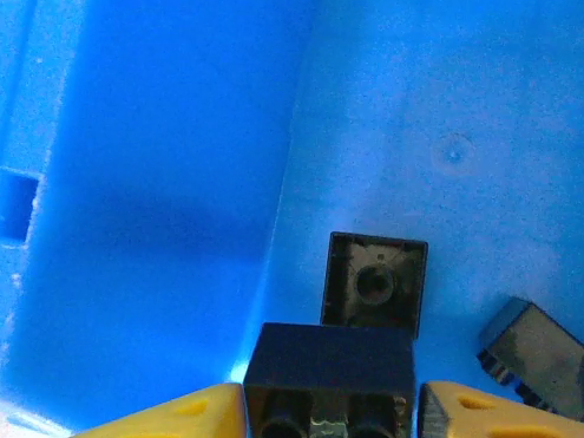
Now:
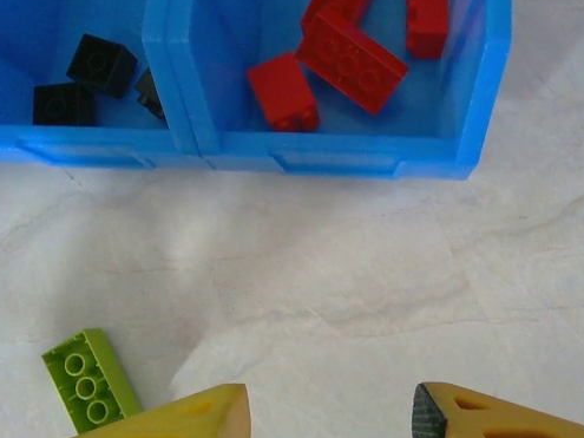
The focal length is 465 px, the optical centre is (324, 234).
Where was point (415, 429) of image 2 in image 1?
on the gripper
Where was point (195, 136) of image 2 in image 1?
out of view
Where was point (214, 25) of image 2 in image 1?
out of view
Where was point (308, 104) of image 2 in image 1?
out of view
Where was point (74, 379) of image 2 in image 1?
out of view
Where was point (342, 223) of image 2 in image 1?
out of view
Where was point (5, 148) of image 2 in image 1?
out of view
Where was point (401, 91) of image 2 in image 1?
out of view
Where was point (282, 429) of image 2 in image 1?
out of view
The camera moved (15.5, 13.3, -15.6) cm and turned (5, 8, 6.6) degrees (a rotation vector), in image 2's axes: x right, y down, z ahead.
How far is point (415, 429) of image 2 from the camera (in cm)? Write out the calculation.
Same point in image 1: it moves with the camera, so can't triangulate
Depth by eye ≈ 9.3 cm
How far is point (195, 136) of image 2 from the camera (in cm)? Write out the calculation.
Same point in image 1: out of view, so can't triangulate
Depth by eye ≈ 24.8 cm
